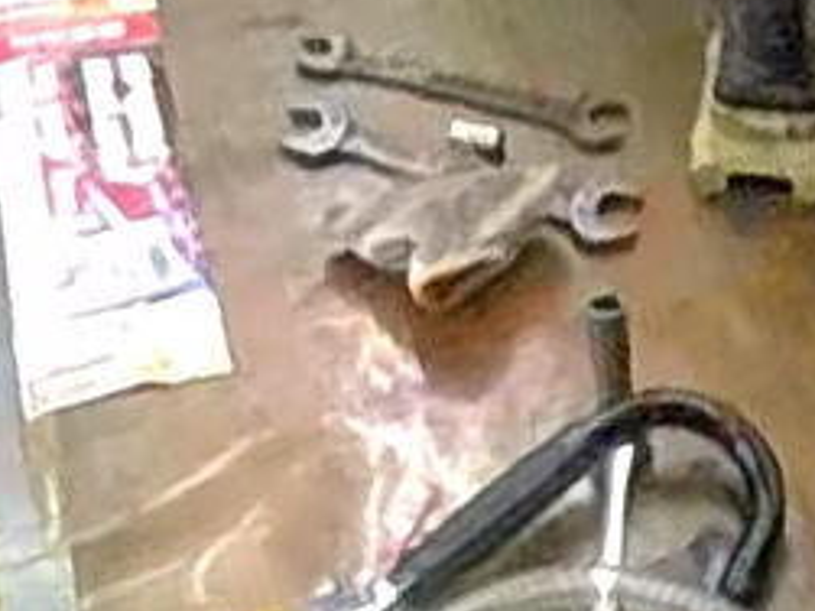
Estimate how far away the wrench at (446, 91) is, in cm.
109.9
